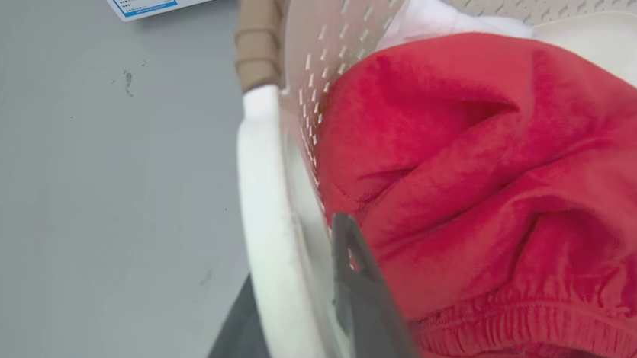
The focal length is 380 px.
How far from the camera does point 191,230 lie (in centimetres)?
47.1

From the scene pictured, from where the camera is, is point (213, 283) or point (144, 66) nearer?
point (213, 283)

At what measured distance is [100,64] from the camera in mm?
556

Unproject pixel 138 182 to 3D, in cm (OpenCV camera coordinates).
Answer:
(-24.0, 0.5, 49.9)

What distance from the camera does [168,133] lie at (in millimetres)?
518

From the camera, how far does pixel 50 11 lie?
59.1 centimetres

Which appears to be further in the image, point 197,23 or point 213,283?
point 197,23

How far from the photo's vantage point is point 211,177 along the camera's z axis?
0.495 metres

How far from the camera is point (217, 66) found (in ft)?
1.787

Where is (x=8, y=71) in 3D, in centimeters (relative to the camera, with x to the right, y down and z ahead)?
(-47.0, -16.4, 56.4)

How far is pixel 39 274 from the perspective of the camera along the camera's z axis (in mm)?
468

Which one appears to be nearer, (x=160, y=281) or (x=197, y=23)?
(x=160, y=281)

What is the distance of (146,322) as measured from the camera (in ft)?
1.428

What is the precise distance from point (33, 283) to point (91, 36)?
36.7 cm

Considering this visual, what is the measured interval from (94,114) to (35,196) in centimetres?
13.6

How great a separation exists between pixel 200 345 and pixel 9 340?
0.245 metres

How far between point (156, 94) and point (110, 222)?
7.43 inches

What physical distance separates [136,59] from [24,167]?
0.217 meters

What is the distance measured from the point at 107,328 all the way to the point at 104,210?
0.151m

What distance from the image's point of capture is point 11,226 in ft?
1.613

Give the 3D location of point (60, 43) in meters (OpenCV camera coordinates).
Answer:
(-0.391, -0.207, 0.572)
